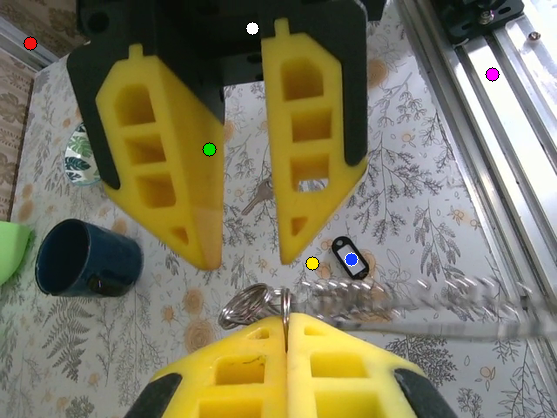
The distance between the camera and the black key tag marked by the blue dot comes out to 33.5 cm.
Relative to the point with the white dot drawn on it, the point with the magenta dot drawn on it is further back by 22.6 cm.
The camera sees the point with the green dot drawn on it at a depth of 12.0 cm.
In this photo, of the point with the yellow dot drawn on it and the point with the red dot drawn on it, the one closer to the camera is the point with the yellow dot drawn on it.
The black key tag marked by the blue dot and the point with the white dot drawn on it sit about 26.1 cm from each other.
